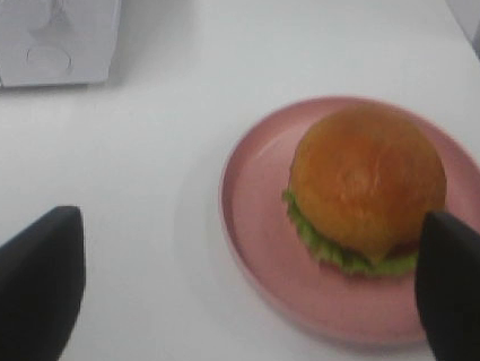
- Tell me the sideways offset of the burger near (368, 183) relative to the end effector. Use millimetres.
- Right: 69 millimetres.
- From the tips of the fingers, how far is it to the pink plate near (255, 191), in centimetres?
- 30.8 centimetres.
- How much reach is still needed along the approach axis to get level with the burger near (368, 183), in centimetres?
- 18.4 centimetres.
